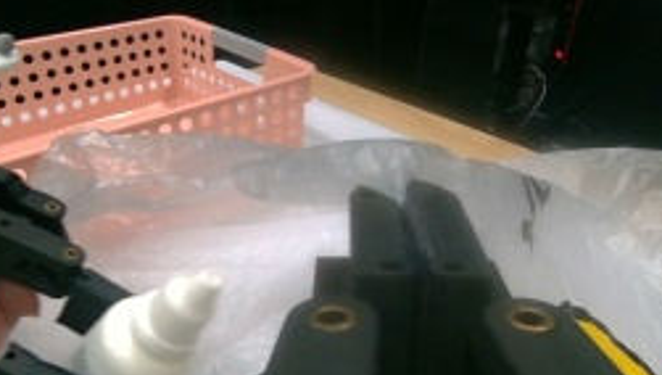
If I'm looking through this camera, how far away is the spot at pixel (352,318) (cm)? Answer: It's roughly 7.1 centimetres from the lens.
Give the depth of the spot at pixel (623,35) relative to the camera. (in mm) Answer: Somewhere near 1755 millimetres.
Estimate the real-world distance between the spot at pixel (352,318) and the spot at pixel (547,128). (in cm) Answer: Best guess: 211.9 centimetres.
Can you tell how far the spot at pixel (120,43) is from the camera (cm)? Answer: Roughly 54.3 centimetres from the viewpoint.
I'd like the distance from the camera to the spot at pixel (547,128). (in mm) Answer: Close to 2032 millimetres.
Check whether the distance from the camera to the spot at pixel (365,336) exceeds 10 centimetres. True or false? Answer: false
